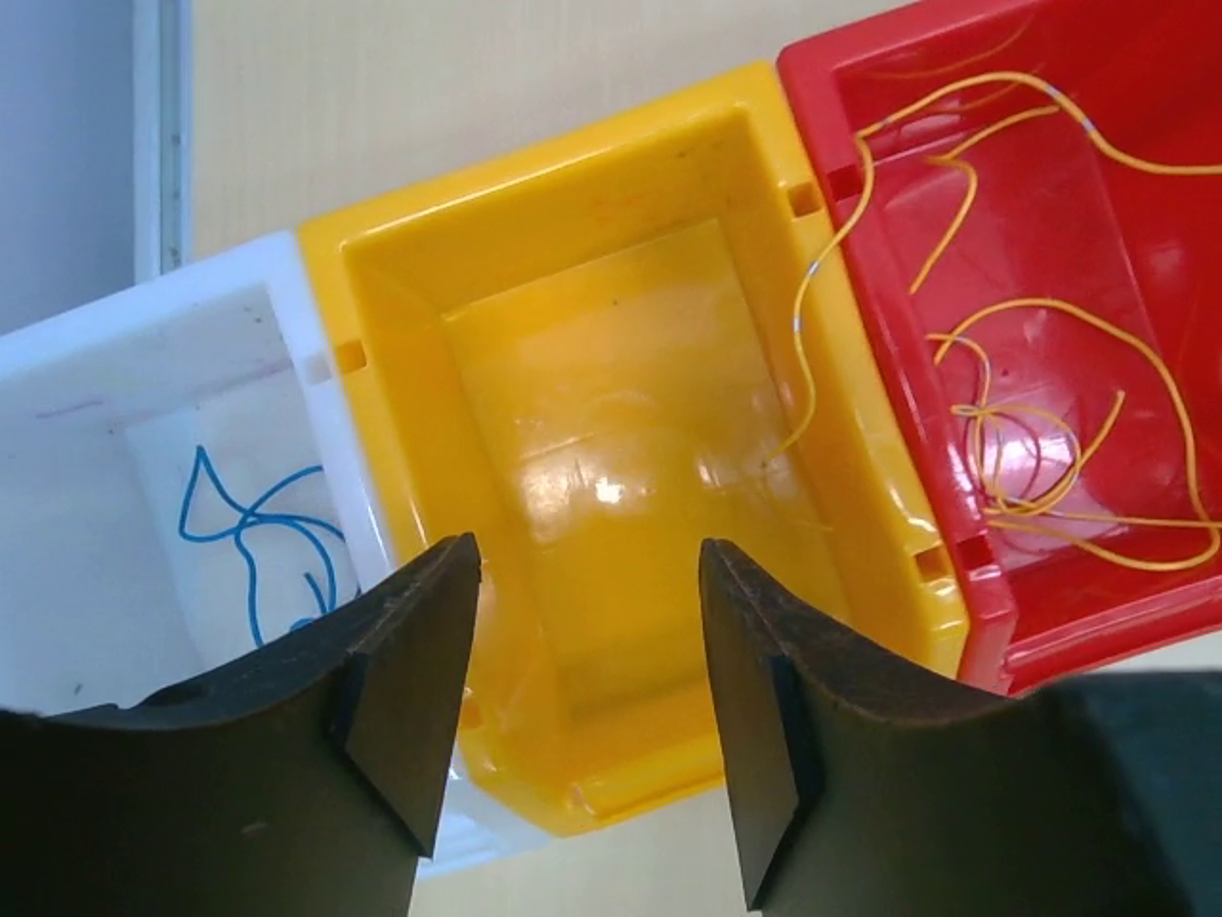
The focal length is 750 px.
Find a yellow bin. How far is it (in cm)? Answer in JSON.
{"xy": [558, 316], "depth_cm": 24.9}
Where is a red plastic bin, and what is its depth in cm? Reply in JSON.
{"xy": [1066, 224], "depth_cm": 23.8}
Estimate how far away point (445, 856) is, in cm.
21.1
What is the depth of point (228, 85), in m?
0.258
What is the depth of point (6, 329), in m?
0.239
